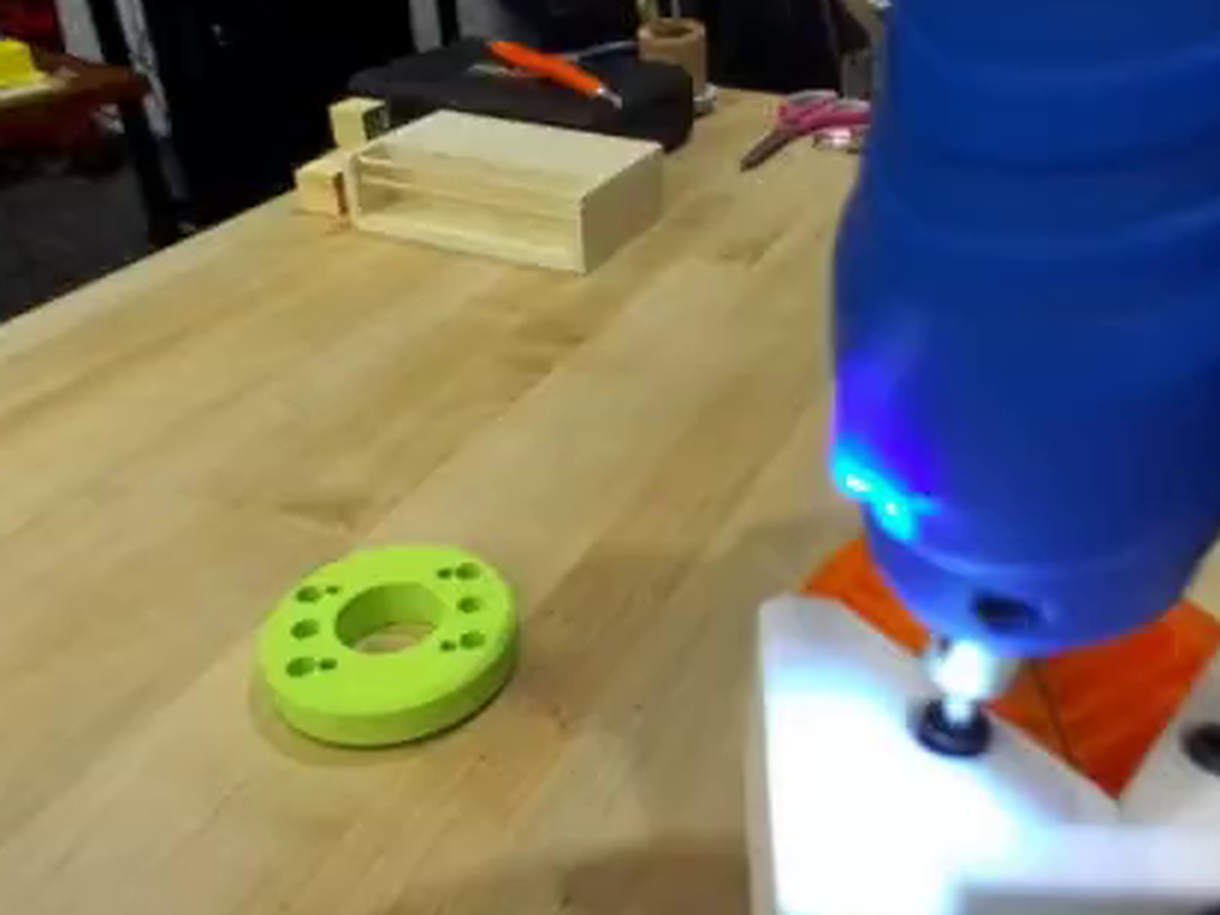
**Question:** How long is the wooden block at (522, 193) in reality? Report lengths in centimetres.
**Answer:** 21.1 centimetres

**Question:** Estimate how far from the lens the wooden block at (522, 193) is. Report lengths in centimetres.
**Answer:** 68.7 centimetres

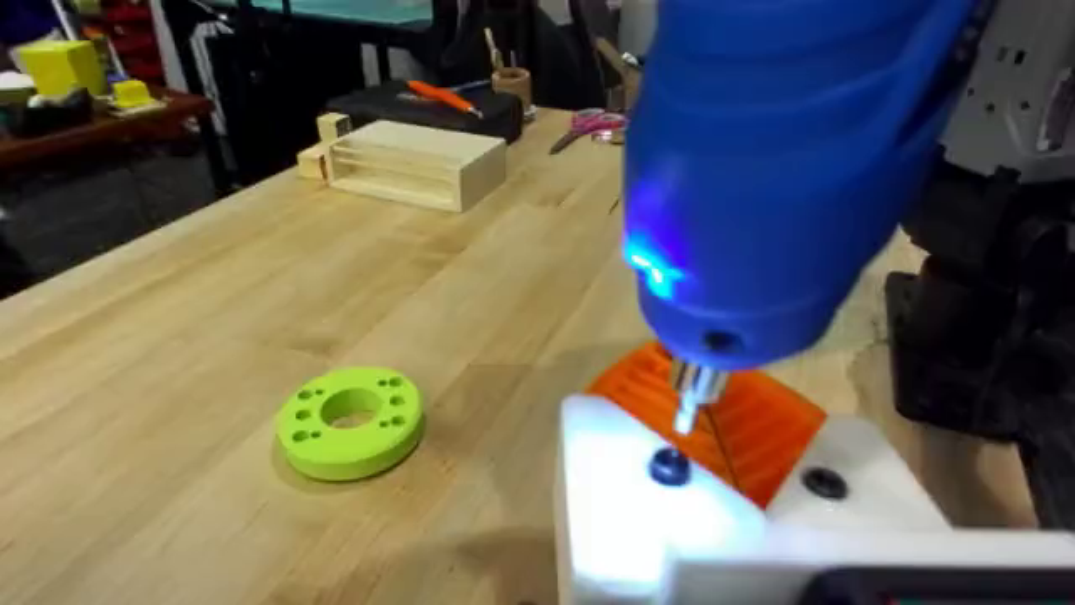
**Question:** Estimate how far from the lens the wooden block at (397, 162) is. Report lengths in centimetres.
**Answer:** 70.6 centimetres

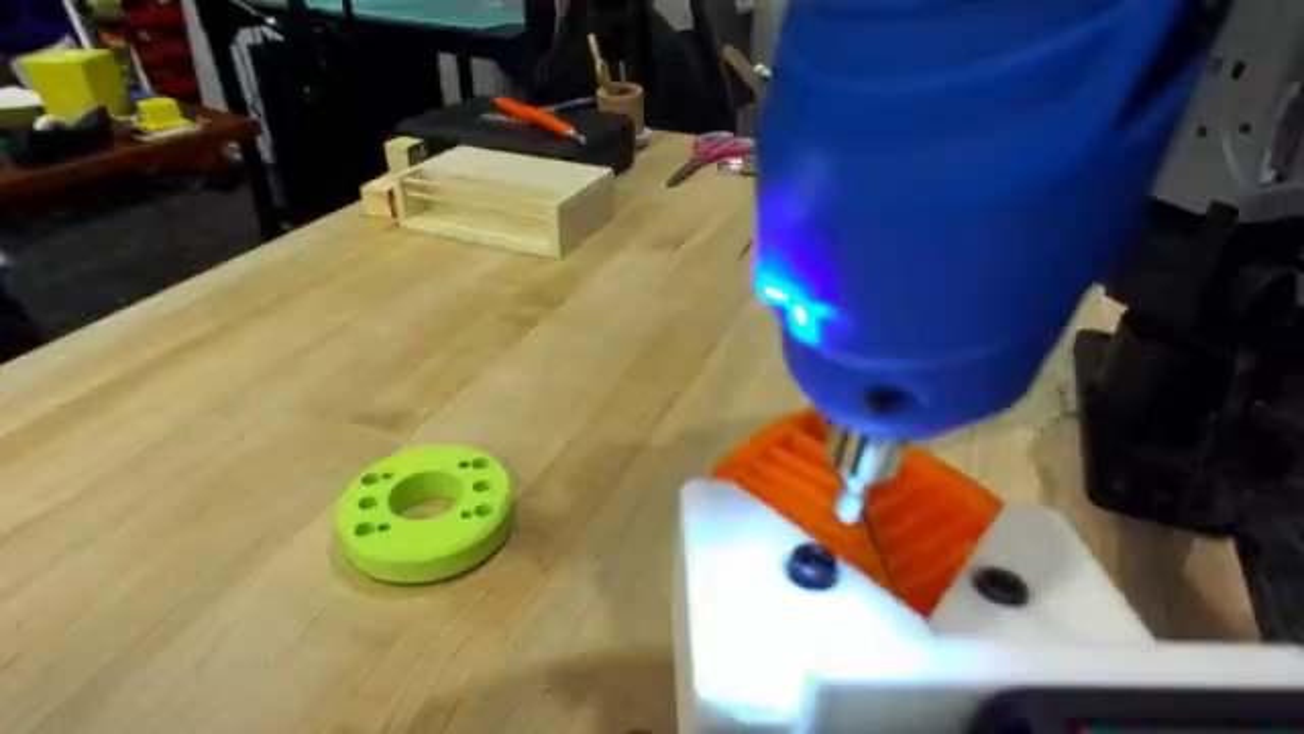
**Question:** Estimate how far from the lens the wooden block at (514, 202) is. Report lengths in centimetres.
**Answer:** 68.9 centimetres

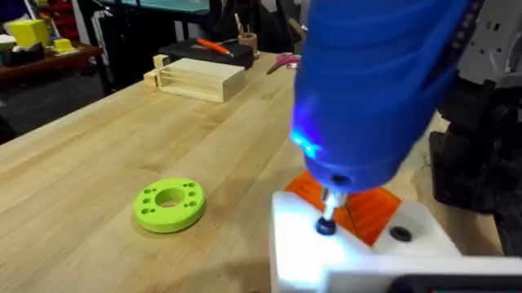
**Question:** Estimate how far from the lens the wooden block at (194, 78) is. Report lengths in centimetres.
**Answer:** 70.2 centimetres

